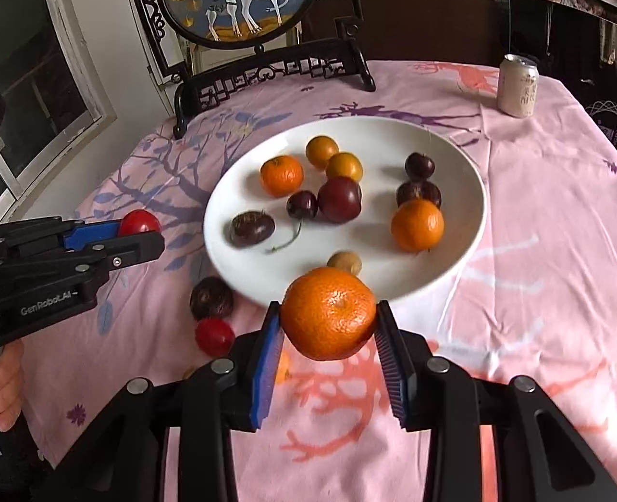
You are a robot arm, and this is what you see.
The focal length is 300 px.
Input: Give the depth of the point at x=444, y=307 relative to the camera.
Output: The point at x=444, y=307 sits about 197 mm away.
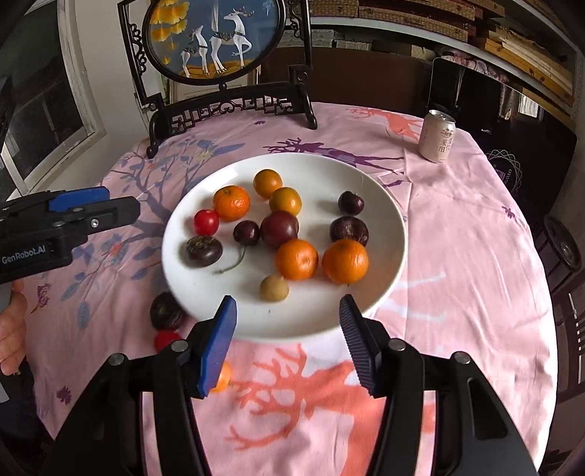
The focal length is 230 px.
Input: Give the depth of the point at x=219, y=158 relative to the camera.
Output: The point at x=219, y=158 sits about 379 mm away.
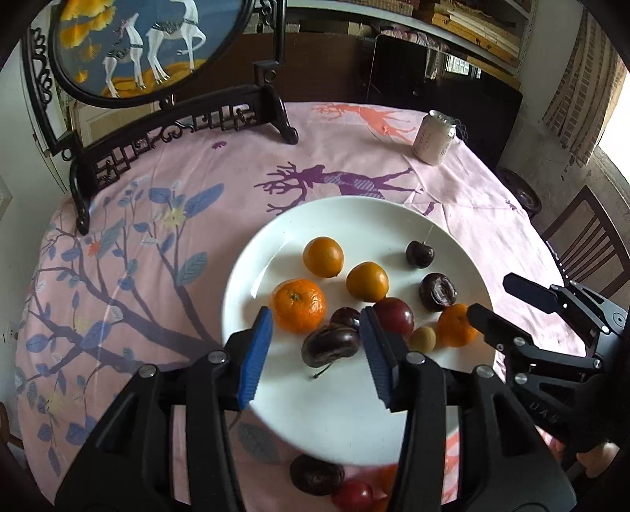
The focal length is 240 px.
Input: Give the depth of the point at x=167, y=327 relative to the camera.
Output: The point at x=167, y=327 sits about 188 mm away.
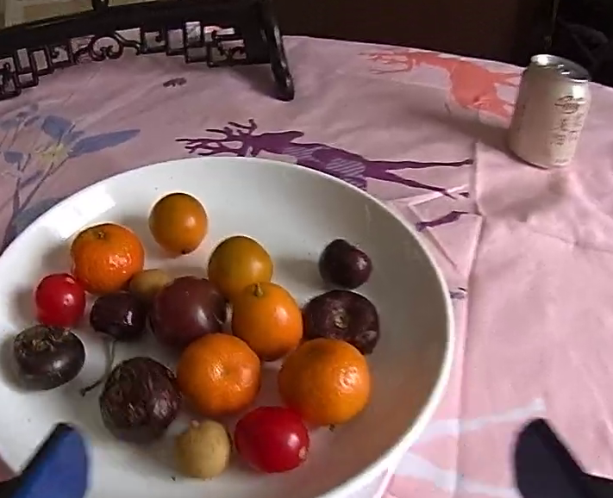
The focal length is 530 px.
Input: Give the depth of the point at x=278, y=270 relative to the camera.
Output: The point at x=278, y=270 sits about 318 mm away.
